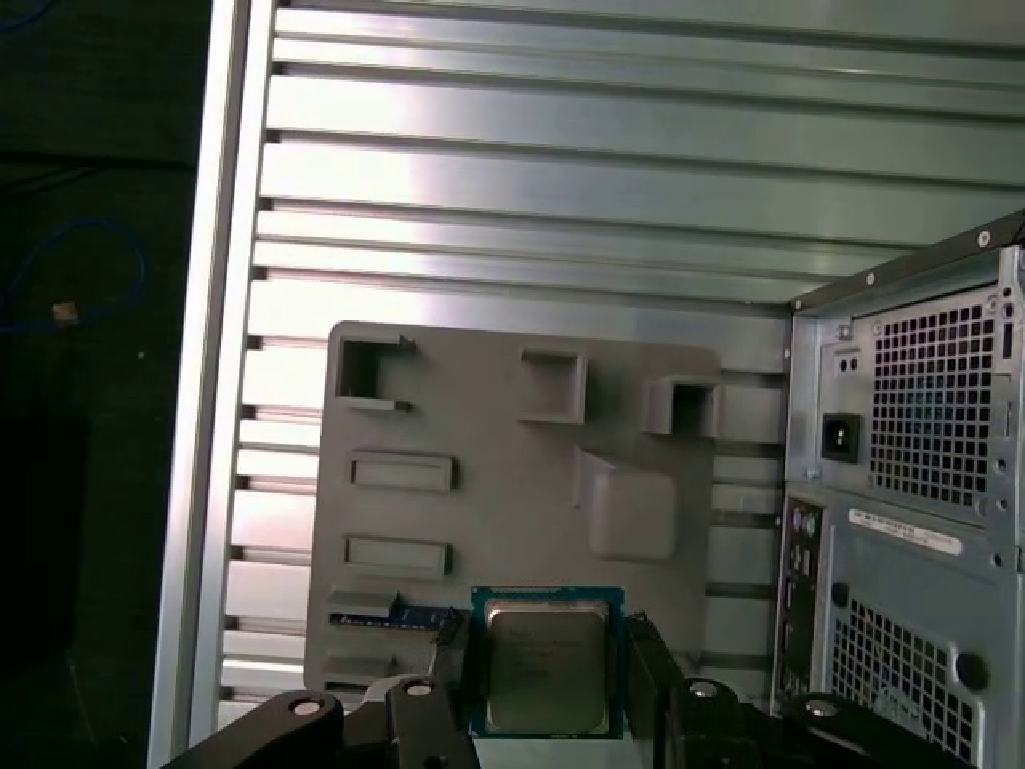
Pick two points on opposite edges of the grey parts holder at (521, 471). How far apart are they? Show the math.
Actual span ≈ 21.7 cm
Edge pixels: (318, 504), (708, 528)
Apparent span = √((708 - 318)² + (528 - 504)²) = 391 px
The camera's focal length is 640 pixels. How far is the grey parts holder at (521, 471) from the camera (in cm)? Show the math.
Distance from the camera = focal length × actual span / apparent span = 640 × 21.7 / 391 = 35.5 cm
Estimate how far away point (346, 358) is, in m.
0.322
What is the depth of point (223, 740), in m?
0.092
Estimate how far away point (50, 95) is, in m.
1.231
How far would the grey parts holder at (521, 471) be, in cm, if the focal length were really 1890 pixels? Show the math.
Distance from the camera = focal length × actual span / apparent span = 1890 × 21.7 / 391 = 104.9 cm
